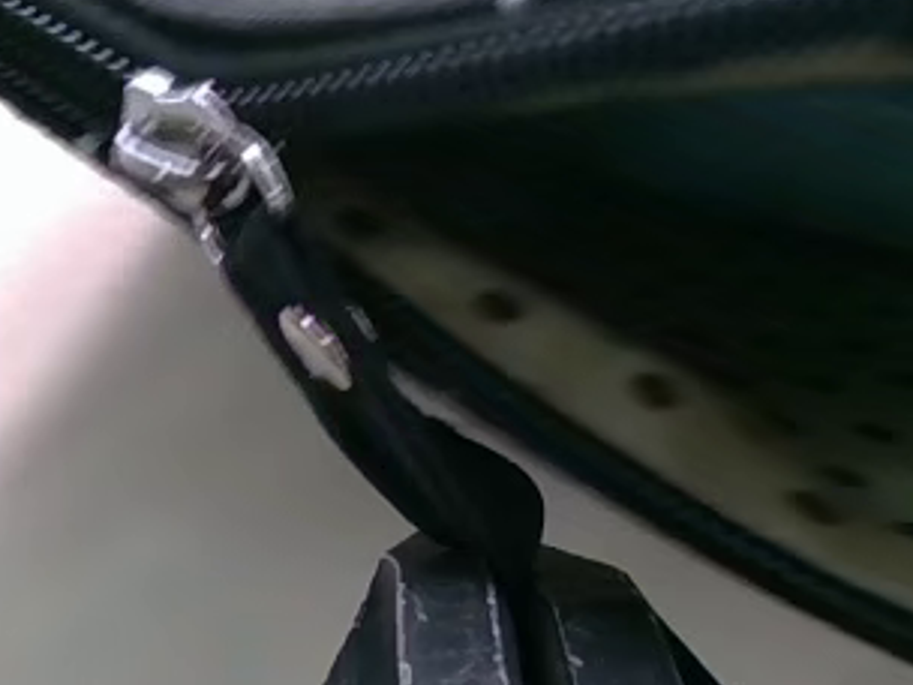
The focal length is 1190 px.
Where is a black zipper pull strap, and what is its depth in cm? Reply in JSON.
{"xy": [181, 145], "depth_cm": 8.5}
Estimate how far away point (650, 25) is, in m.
0.07
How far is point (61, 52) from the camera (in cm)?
9.9
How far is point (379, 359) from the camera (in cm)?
8.3
